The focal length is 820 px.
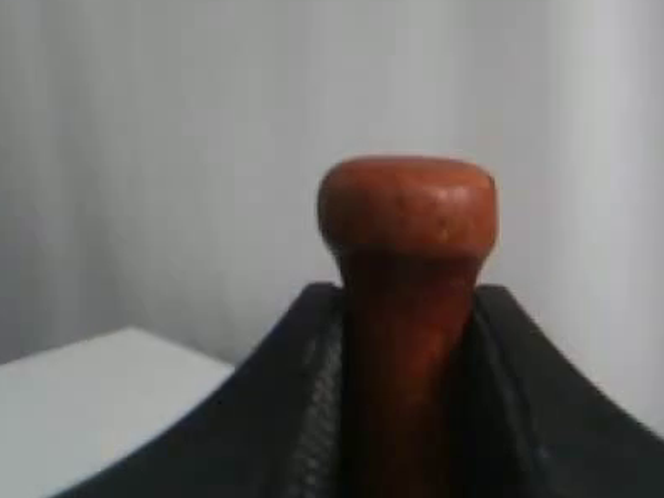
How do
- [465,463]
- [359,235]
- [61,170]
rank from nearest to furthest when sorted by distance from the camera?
[465,463], [359,235], [61,170]

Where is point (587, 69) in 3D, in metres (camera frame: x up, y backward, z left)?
(0.129, -0.579, -0.185)

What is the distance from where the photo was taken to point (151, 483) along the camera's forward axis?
0.069 m

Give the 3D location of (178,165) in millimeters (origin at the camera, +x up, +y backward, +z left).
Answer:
(87, -863, 158)

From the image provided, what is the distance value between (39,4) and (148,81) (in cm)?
20.1

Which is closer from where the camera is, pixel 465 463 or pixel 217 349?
pixel 465 463

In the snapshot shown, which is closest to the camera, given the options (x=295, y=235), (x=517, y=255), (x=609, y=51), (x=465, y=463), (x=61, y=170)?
(x=465, y=463)

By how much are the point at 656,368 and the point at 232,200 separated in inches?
16.68

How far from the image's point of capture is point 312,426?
0.264ft

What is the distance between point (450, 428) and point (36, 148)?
102.3 cm

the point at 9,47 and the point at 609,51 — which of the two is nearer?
the point at 609,51

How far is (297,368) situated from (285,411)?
10mm

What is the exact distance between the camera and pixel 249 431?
0.079 m

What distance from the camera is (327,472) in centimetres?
7.1

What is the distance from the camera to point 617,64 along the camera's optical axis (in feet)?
1.854

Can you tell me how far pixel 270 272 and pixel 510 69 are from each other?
0.322m

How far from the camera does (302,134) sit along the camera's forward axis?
2.464ft

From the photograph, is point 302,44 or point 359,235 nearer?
point 359,235

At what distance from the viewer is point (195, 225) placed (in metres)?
0.868

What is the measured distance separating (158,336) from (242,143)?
0.272 metres

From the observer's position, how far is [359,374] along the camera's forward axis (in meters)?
0.091

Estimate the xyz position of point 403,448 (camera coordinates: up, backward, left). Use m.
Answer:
(-0.025, -0.108, -0.009)

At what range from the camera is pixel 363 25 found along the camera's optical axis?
683 mm
